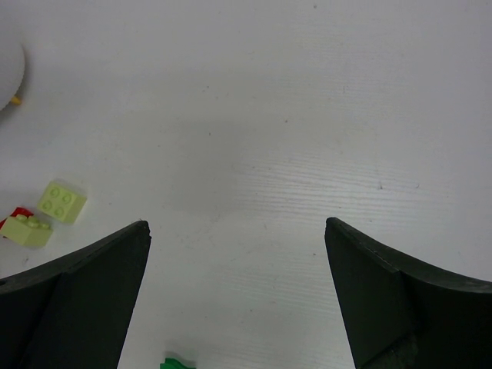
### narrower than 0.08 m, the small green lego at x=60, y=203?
Yes

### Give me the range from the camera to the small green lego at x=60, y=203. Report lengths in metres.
Estimated at 0.323 m.

